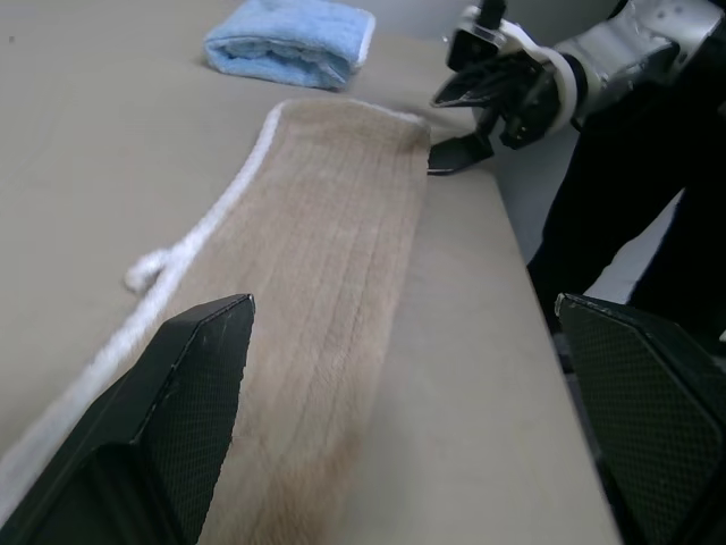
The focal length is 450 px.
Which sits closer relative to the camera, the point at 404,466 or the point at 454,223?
the point at 404,466

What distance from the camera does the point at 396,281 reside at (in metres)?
0.254

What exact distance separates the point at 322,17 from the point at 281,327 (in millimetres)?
374

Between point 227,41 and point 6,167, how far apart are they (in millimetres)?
238

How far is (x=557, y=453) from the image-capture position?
19.1 cm

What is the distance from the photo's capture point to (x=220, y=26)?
0.433 m

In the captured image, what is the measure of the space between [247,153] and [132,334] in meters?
0.177

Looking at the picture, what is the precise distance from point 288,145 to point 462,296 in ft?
0.608

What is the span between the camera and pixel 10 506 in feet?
0.470

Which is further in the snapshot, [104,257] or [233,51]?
[233,51]

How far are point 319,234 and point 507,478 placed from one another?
0.166 meters

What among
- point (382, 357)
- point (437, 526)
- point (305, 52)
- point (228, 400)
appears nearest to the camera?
point (228, 400)

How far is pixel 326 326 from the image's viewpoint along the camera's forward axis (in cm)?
22.0

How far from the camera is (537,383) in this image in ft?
0.716

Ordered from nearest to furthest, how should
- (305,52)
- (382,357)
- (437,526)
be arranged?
(437,526) < (382,357) < (305,52)

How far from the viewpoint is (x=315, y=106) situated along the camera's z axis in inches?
15.85

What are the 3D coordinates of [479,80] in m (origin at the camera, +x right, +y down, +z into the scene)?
(0.086, -0.147, 0.330)

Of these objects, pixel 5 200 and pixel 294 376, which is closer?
pixel 294 376

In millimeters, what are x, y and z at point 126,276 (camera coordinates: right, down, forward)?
(-119, 0, 223)

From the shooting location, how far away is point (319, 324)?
22.0cm

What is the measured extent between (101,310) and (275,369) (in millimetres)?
87

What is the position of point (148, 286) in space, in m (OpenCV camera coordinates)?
(-0.107, 0.005, 0.221)

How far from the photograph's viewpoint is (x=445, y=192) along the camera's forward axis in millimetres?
338
